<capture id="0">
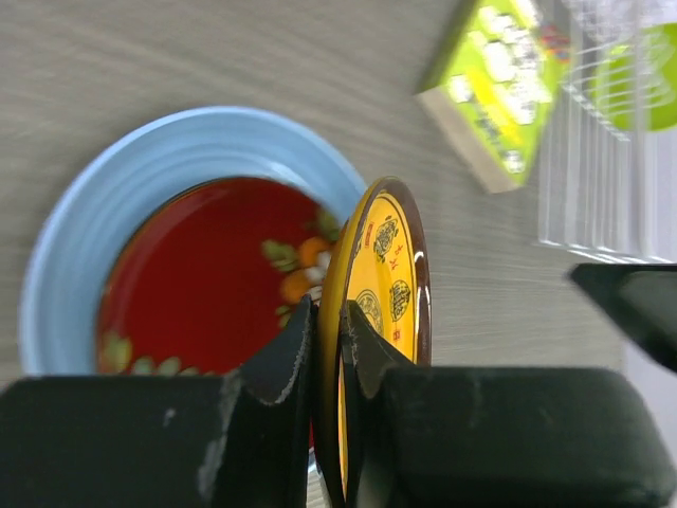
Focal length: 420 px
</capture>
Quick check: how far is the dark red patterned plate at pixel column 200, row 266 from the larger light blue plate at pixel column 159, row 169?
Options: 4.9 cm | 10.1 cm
4.9 cm
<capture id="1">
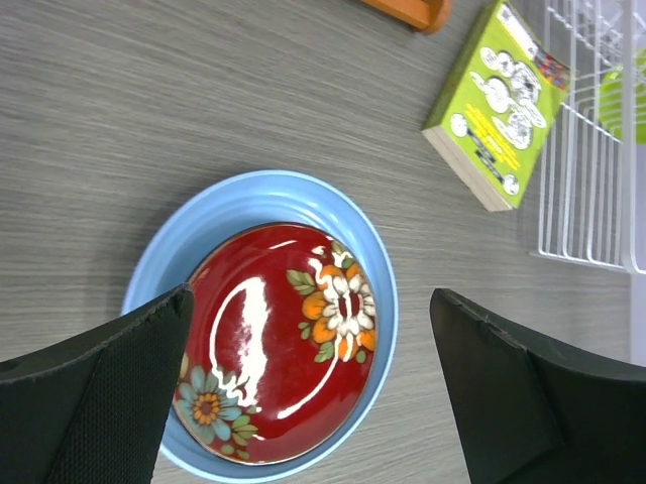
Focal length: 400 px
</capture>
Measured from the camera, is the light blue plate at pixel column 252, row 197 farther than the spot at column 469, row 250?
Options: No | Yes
No
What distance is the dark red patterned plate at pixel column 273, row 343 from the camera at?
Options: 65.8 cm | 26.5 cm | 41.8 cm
26.5 cm
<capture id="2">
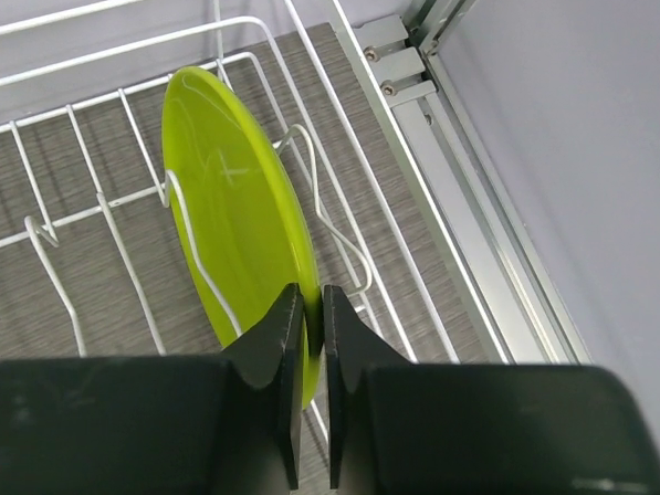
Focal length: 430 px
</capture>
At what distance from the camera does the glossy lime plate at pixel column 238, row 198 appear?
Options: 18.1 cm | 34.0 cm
18.1 cm
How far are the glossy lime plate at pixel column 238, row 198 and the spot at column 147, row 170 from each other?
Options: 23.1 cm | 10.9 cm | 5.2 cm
10.9 cm
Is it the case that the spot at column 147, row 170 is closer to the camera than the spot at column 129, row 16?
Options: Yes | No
No
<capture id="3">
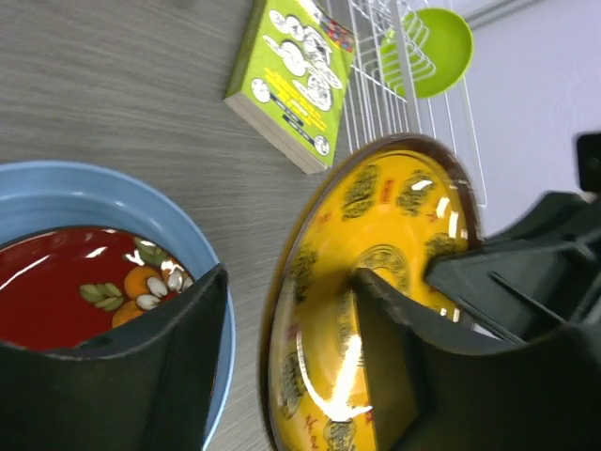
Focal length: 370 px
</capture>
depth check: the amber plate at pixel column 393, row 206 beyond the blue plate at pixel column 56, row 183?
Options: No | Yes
No
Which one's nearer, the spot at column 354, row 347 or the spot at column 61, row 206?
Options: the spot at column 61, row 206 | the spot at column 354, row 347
the spot at column 354, row 347
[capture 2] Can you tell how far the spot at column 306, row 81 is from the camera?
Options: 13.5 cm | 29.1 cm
29.1 cm
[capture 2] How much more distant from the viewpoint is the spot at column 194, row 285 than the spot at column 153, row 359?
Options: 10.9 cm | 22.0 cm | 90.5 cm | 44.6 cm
22.0 cm
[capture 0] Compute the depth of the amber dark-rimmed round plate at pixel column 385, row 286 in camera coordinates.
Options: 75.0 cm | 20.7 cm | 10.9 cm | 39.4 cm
20.7 cm
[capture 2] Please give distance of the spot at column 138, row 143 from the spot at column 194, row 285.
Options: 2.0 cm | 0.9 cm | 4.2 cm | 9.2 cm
9.2 cm
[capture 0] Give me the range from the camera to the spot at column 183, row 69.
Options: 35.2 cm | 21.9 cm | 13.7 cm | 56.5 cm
21.9 cm
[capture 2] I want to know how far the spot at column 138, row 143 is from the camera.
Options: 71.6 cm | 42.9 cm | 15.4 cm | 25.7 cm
25.7 cm
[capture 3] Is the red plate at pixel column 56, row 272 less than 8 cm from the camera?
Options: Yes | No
No
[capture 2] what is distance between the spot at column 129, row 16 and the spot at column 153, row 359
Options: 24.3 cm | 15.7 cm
24.3 cm
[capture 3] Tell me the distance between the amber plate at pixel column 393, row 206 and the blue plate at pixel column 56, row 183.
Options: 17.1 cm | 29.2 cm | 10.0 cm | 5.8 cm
17.1 cm
